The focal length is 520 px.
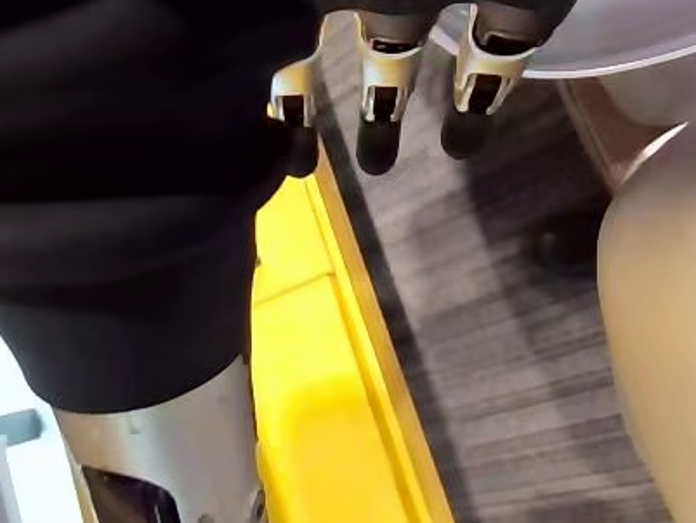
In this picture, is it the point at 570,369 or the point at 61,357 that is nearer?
the point at 61,357

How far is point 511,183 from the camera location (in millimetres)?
614

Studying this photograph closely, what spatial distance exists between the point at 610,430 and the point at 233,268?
595 millimetres

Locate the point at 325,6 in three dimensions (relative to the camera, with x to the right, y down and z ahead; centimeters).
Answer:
(-0.3, -2.9, 6.2)

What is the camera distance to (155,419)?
6.9cm

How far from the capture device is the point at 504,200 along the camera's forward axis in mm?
617

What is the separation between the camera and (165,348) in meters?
0.064

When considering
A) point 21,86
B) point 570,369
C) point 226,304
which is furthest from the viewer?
point 570,369

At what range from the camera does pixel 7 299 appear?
2.25 inches

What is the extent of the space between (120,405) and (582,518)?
625 millimetres

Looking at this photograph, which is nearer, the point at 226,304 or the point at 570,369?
the point at 226,304

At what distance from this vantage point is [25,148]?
0.157 feet

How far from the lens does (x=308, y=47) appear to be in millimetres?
62

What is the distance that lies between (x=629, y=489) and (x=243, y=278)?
609 millimetres

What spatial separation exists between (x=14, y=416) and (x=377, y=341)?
781 millimetres

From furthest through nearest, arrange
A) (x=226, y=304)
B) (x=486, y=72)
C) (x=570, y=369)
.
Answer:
(x=570, y=369) → (x=486, y=72) → (x=226, y=304)

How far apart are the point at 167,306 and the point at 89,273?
0.011m

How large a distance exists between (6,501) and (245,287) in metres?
1.056

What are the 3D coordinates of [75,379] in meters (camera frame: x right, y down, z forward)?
(-0.035, 0.015, 0.063)

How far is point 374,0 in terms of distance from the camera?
0.068 metres

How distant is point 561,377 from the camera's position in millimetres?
582

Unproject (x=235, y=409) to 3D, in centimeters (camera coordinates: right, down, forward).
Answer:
(-1.7, 2.2, 7.8)
